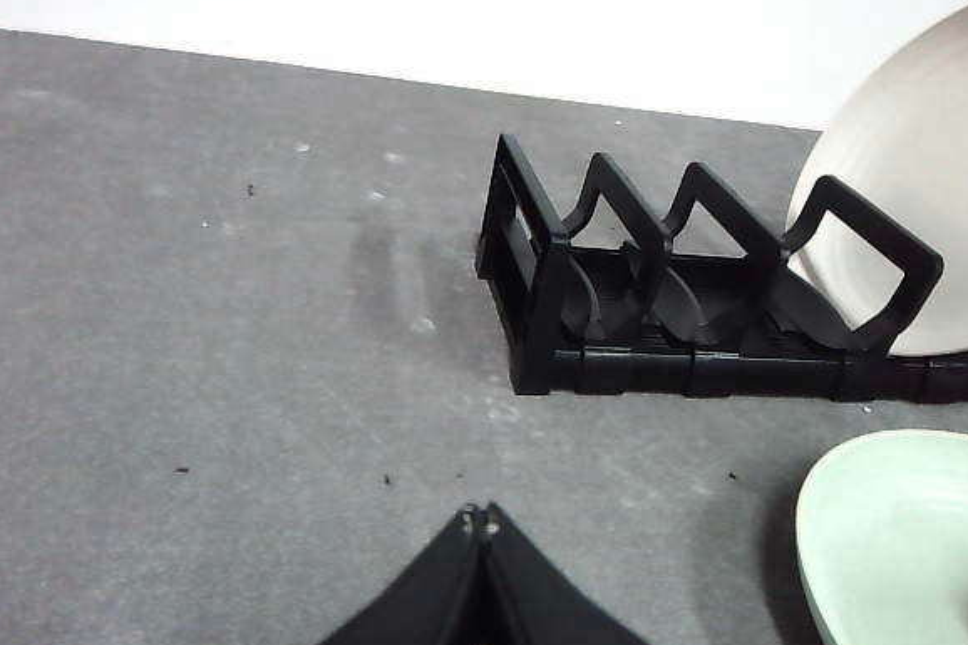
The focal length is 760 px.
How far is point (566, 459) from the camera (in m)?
0.32
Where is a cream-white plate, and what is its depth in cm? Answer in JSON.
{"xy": [900, 508], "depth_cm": 31.2}
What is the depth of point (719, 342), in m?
0.36
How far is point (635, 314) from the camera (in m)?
0.35
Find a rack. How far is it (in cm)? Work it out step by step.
Pixel: (637, 317)
Edges: (476, 262), (941, 274)
Size in the image = √((941 - 476)² + (274 - 262)²) = 465 px
True size ≈ 22.7 cm
Distance = focal length × true size / size in the image = 760 × 22.7 / 465 = 37.1 cm
